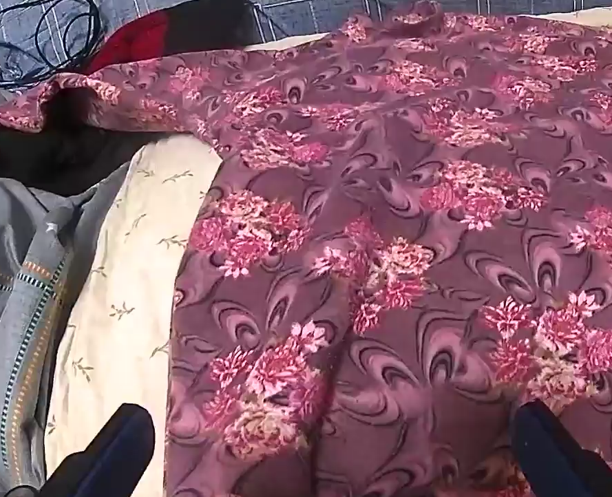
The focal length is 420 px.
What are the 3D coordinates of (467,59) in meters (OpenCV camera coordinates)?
(0.142, -0.175, 0.339)

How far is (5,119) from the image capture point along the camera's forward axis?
1.213 feet

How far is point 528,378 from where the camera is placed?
0.510 ft

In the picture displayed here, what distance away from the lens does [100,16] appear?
0.456 metres

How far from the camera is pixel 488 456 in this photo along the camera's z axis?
0.146m

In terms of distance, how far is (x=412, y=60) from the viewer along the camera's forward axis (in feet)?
1.146

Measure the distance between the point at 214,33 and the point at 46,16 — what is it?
26.7 cm

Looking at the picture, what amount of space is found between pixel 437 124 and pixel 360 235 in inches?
4.55

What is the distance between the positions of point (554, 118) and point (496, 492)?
24.8 cm

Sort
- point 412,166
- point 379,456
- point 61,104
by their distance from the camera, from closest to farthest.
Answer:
point 379,456
point 412,166
point 61,104

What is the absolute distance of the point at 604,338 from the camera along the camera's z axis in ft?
0.508

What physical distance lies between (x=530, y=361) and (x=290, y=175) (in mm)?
164

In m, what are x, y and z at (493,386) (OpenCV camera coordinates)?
(0.077, 0.056, 0.157)

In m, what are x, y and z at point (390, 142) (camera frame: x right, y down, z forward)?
(0.051, -0.066, 0.253)

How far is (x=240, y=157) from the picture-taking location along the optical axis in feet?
0.874

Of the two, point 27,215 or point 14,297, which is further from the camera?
point 27,215

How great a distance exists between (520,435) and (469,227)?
134 mm

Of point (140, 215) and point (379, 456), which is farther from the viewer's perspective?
point (140, 215)

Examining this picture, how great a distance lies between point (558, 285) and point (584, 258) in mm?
24

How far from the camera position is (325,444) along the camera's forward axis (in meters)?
0.161

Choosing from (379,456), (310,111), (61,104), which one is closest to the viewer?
(379,456)

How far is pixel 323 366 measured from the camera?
172 millimetres

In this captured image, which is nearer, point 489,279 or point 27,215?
point 489,279
